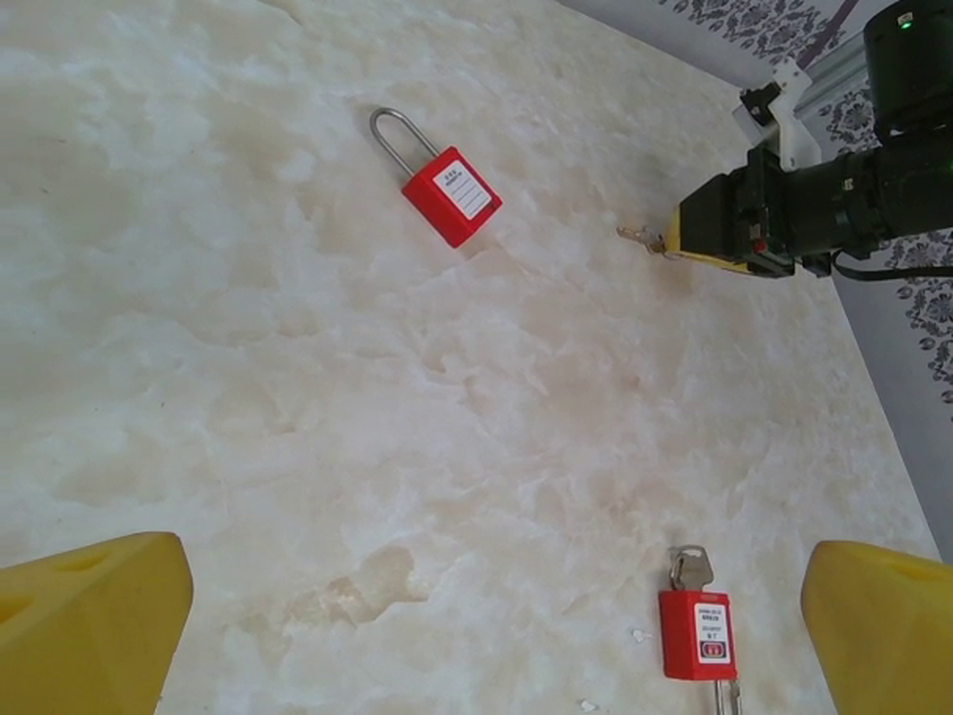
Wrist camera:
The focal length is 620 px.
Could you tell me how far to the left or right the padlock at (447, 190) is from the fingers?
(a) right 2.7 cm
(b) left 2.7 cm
b
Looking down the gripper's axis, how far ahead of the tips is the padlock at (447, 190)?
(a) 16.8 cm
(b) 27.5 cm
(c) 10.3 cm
b
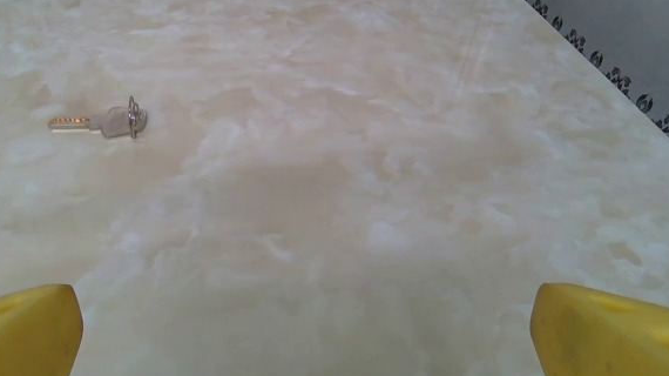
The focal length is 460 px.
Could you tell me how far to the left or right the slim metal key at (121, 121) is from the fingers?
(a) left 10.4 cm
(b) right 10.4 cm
a
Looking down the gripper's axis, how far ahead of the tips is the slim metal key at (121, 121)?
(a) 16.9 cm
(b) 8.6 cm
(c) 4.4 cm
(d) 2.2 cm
a
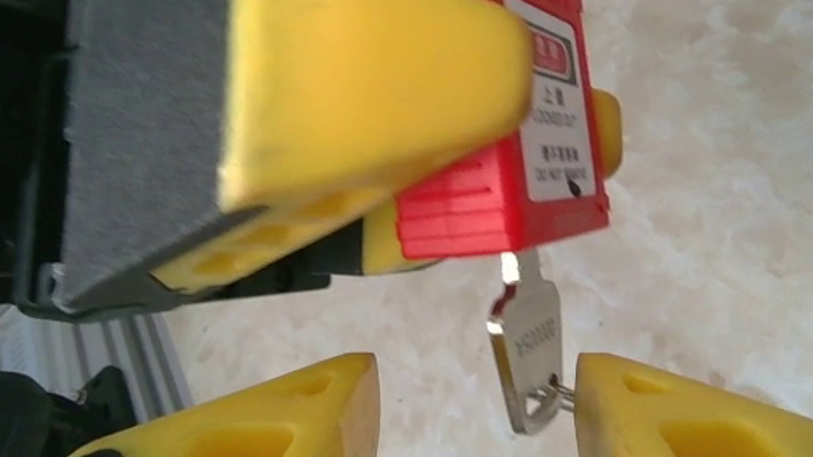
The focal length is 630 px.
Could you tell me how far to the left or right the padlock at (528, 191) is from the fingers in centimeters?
Right 0.7 cm
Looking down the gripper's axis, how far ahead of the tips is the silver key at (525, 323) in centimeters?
0.8 cm
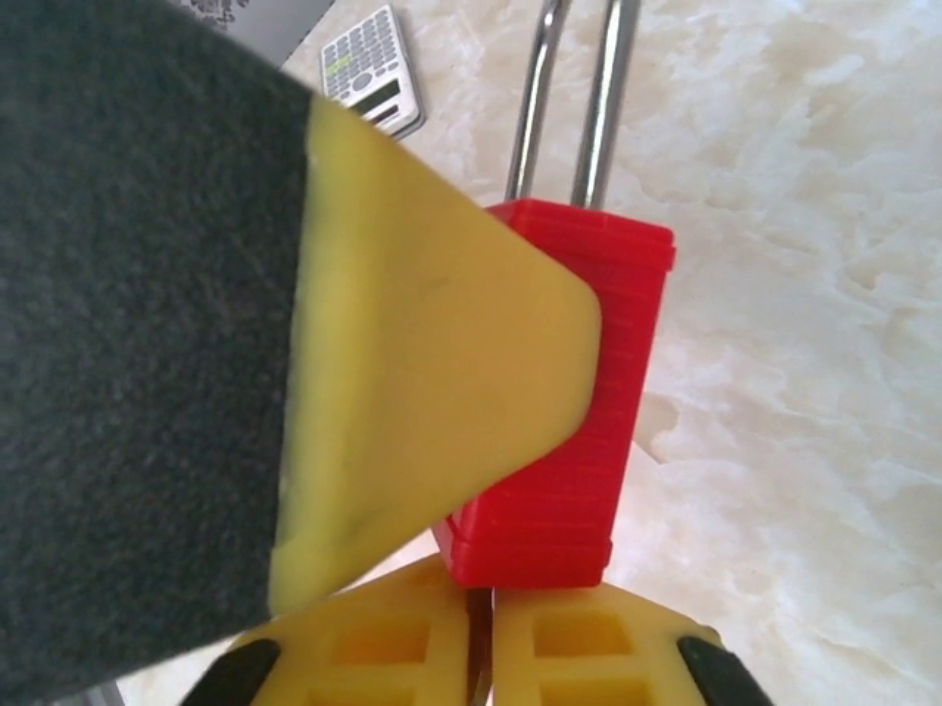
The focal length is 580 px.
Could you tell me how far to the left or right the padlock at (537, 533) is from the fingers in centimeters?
Right 0.7 cm
